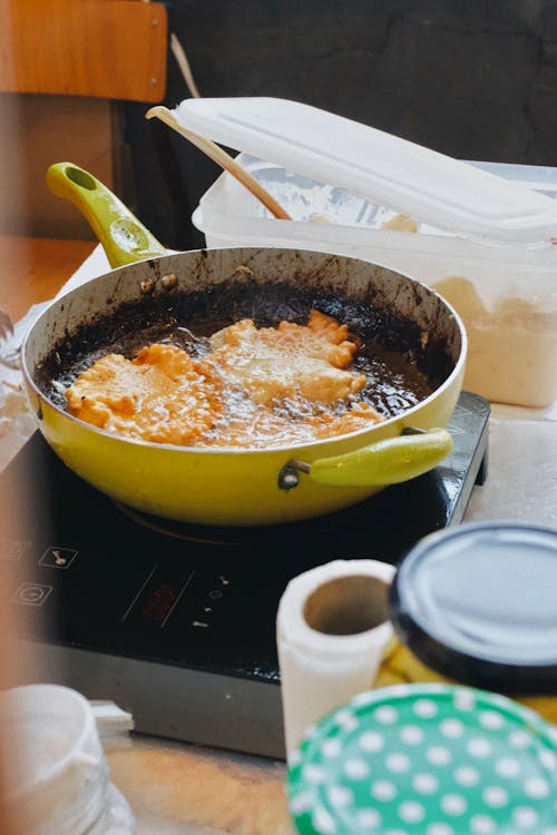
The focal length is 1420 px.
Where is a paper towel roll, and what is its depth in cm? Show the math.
Location: (330, 638)
Edges: (287, 756), (359, 560)
Size in the image = sqrt((359 - 287)**2 + (756 - 560)**2) = 209 px
Real size ~ 9.3 cm
Distance = focal length * real size / size in the image = 1420 * 9.3 / 209 = 63.2 cm
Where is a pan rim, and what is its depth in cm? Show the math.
Location: (248, 450)
Edges: (25, 376), (466, 356)
Size in the image = sqrt((466 - 25)**2 + (376 - 356)**2) = 441 px
Real size ~ 25.9 cm
Distance = focal length * real size / size in the image = 1420 * 25.9 / 441 = 83.4 cm
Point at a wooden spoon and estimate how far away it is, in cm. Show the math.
Location: (221, 160)
Edges: (152, 107), (291, 218)
Size in the image = sqrt((291 - 152)**2 + (218 - 107)**2) = 178 px
Real size ~ 13.9 cm
Distance = focal length * real size / size in the image = 1420 * 13.9 / 178 = 110.9 cm
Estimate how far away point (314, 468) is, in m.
0.80
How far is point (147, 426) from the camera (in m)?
0.90
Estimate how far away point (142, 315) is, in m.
1.04
